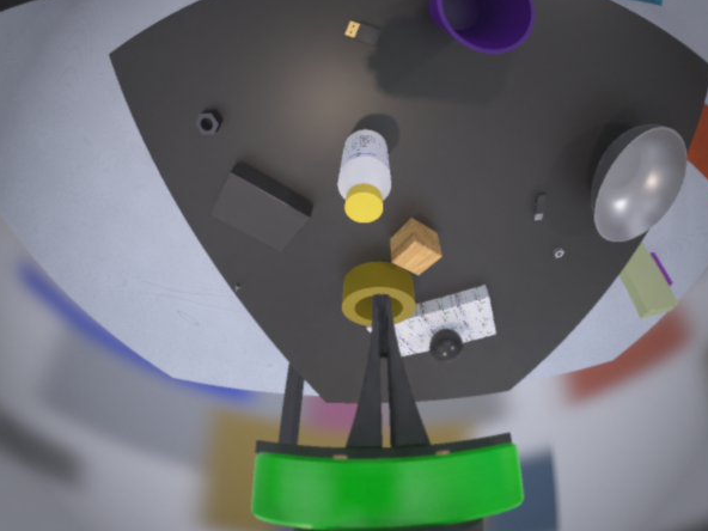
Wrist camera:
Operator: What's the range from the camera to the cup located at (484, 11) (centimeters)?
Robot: 15.2
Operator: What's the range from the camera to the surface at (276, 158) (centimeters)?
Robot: 29.9
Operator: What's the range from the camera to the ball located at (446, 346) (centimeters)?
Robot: 47.8
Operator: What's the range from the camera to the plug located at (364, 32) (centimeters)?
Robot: 18.8
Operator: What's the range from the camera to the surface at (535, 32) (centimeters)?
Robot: 16.5
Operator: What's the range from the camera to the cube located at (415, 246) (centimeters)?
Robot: 33.3
